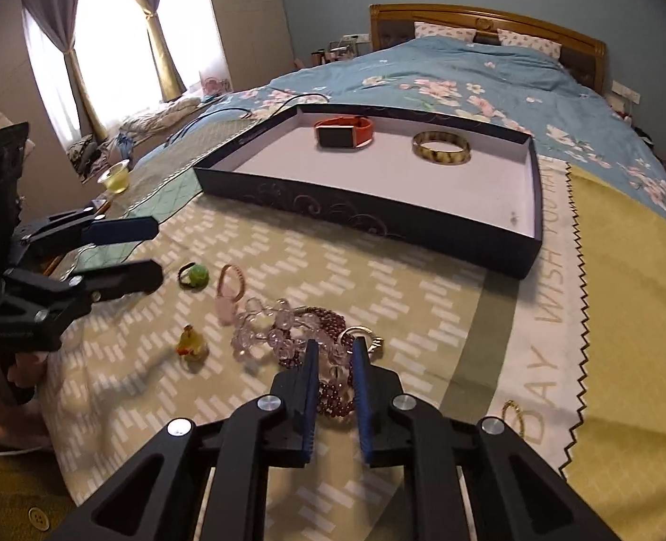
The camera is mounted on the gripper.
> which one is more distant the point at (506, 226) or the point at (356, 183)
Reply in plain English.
Probably the point at (356, 183).
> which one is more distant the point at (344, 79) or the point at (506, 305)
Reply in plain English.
Probably the point at (344, 79).
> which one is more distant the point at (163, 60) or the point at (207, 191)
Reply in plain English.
Probably the point at (163, 60).
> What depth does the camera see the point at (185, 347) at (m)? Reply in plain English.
It's 0.139 metres away.
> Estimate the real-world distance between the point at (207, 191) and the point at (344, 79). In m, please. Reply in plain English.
It's about 0.971 metres.
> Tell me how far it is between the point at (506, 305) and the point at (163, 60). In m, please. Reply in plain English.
roughly 2.756 metres
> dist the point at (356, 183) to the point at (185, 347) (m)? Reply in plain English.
That's roughly 0.182 metres.
